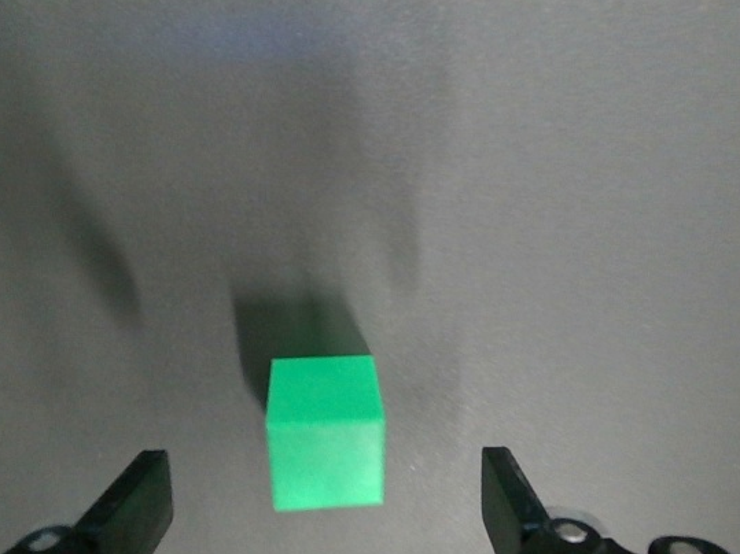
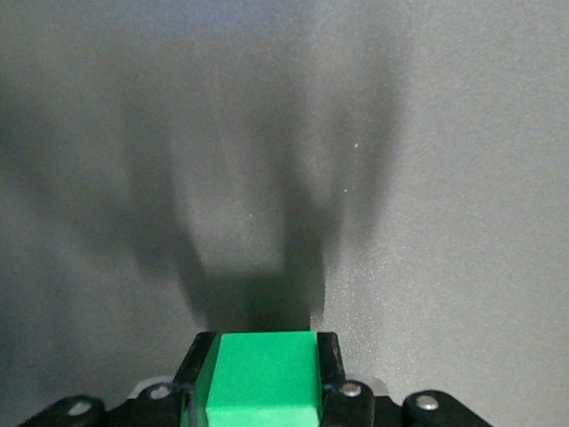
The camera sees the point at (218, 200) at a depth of 153 mm.
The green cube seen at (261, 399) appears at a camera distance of 129 mm.
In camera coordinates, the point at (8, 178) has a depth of 151 mm.
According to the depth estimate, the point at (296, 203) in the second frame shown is 153 mm from the camera.
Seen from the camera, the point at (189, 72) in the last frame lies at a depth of 137 mm.
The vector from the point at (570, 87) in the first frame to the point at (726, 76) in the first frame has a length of 46 mm.
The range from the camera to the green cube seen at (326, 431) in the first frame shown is 152 mm.
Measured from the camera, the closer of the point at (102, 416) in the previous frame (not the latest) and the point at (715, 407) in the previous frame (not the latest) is the point at (102, 416) in the previous frame (not the latest).
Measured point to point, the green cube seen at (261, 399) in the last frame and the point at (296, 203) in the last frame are 64 mm apart.
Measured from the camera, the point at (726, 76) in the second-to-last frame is 155 mm away.
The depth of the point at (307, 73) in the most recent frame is 136 mm.
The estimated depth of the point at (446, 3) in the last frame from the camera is 128 mm.
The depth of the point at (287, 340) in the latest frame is 150 mm.
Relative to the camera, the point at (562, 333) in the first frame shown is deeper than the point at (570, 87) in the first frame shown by 35 mm.
